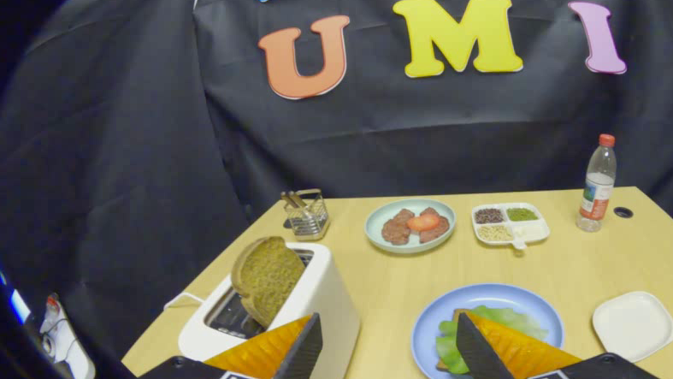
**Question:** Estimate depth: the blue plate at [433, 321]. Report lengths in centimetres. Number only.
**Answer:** 32.8

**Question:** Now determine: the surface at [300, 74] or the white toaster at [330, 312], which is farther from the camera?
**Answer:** surface at [300, 74]

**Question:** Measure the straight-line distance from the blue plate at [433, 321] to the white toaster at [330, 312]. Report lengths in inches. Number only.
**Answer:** 6.4

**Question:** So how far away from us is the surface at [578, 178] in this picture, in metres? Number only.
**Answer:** 0.644

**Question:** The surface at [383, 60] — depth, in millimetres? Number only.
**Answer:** 747

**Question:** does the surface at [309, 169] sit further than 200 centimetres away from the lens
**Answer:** no

